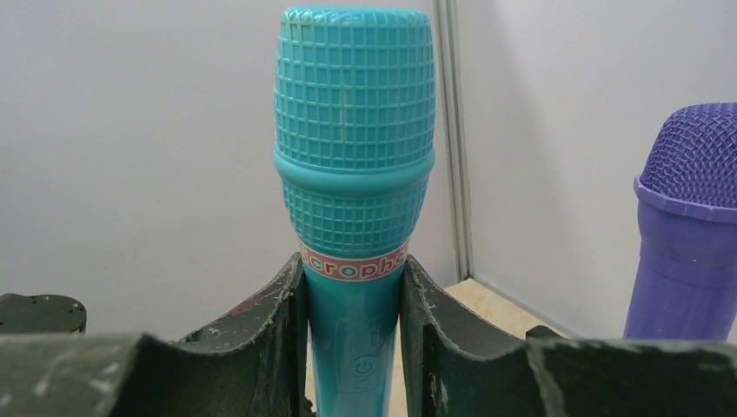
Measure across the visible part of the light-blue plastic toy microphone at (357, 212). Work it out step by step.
Actual size ≈ 3.7 cm
Opposite edges: (288, 211), (419, 213)
Size in the image = √((419 − 288)² + (213 − 211)²) = 131 px
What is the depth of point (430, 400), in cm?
8.2
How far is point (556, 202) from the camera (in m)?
0.637
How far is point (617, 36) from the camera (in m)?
0.485
